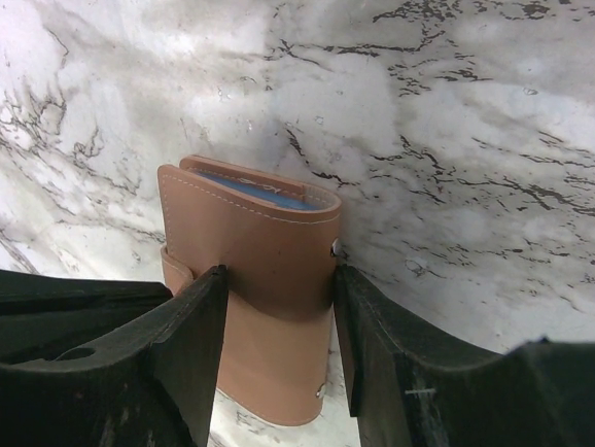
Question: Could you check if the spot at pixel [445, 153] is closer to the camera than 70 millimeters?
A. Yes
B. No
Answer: B

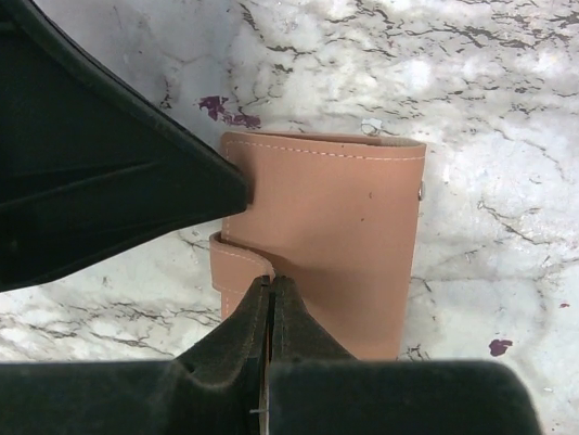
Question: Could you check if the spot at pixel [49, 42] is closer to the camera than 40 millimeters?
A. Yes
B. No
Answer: B

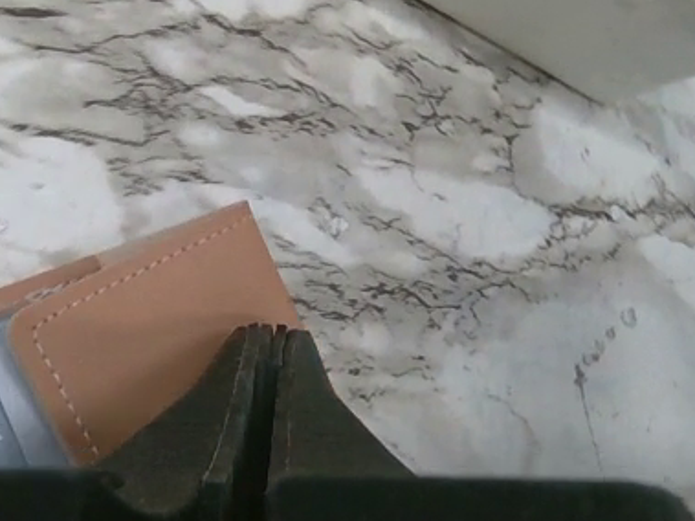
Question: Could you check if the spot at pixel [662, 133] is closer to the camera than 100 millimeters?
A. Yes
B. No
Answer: B

